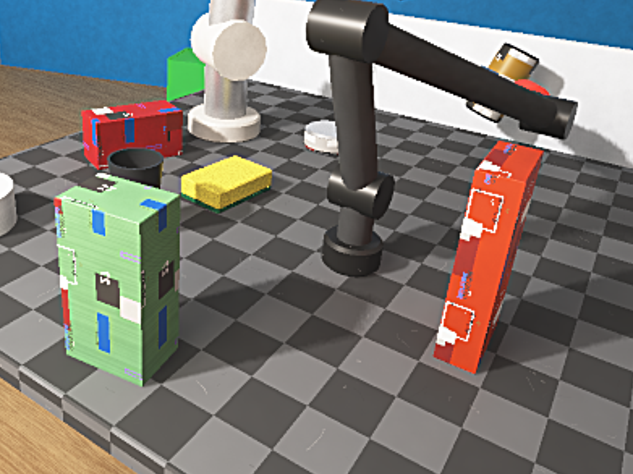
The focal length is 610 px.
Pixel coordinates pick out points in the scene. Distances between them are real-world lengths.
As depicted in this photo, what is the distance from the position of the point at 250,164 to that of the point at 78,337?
41.8cm

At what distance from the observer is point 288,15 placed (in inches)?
50.31

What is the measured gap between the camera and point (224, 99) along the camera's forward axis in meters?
1.009

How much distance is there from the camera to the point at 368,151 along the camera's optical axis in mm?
628

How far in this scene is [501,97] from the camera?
71.7 centimetres

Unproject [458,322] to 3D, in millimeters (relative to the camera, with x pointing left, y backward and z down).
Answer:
(-125, -582, 73)

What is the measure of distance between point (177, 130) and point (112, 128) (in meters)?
0.109

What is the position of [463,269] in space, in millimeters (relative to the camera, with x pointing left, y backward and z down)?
(-125, -558, 25)

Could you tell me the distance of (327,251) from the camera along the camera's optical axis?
28.01 inches

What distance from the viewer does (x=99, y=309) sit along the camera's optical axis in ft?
1.651

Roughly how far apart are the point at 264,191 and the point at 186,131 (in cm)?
26.6

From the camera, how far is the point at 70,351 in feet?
1.776

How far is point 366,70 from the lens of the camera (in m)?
0.559

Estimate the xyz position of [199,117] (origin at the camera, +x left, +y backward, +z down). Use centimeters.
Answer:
(20.1, -102.6, -20.8)

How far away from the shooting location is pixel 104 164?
34.78 inches
